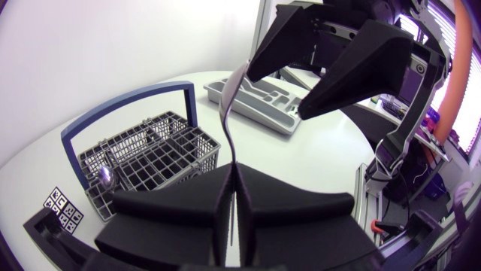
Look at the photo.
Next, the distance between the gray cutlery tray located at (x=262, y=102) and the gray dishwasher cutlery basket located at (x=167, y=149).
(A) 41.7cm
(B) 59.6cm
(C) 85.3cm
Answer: A
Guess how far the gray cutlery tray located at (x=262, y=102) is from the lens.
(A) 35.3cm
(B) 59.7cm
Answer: B
